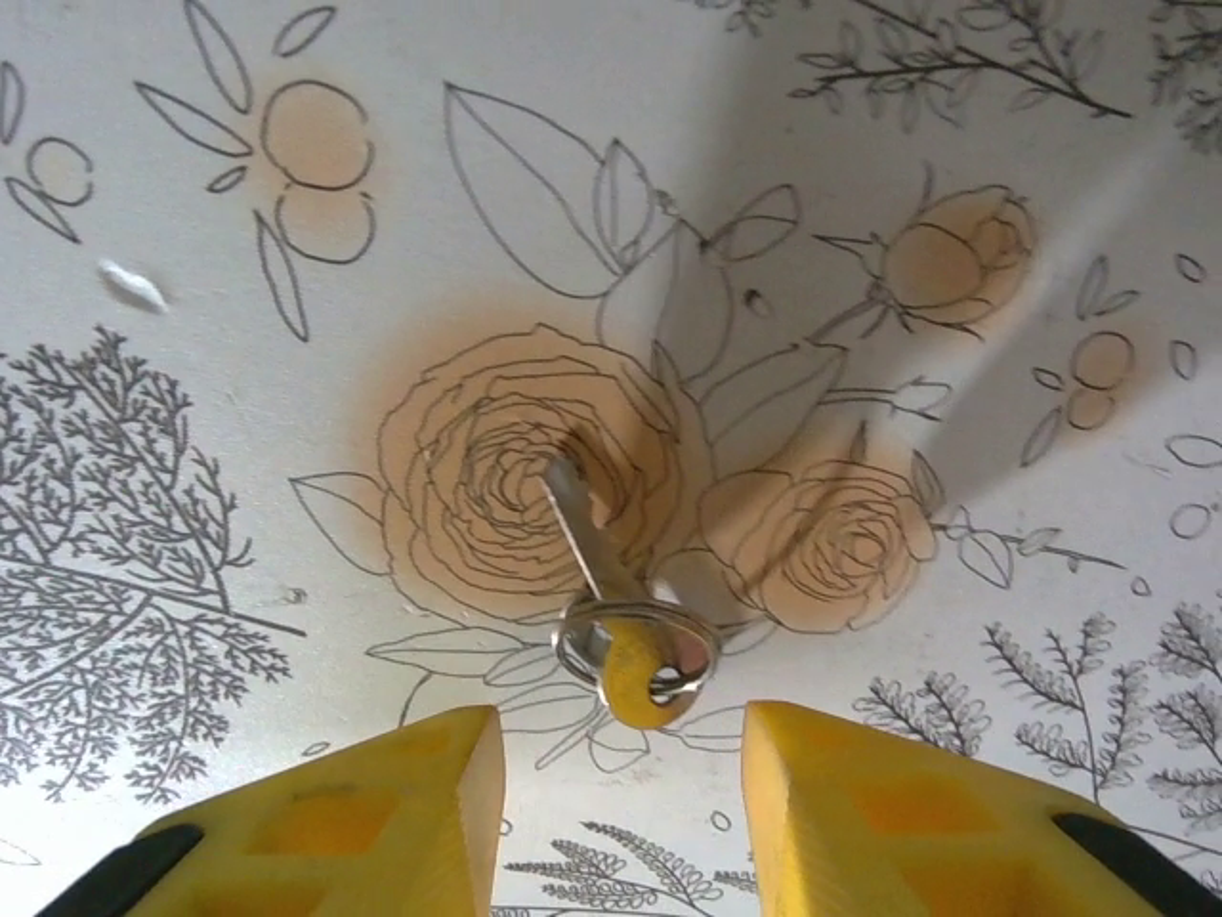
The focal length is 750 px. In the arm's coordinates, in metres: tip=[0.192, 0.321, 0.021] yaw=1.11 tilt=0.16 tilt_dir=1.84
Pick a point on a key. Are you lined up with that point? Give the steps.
Key: pixel (608, 575)
Where the gripper would land: (626, 742)
Error right in the picture ≈ -0.001 m
Error up in the picture ≈ 0.020 m
Picture right, in the arm's axes = (cos(yaw), sin(yaw)) = (cos(1.11), sin(1.11)) = (0.445, 0.896)
Picture up, in the arm's axes = (-sin(yaw), cos(yaw)) = (-0.896, 0.445)
Move = error right × picture right + error up × picture up = -0.001 × (0.445, 0.896) + 0.020 × (-0.896, 0.445) = (-0.018, 0.008) m
Target = tip + move = (0.192, 0.321) + (-0.018, 0.008) = (0.174, 0.329) m
Distance to move = √((-0.018)² + 0.008²) = 0.01970 m
Lined up (within 0.02 m)? 0.01970 < 0.02, so yes
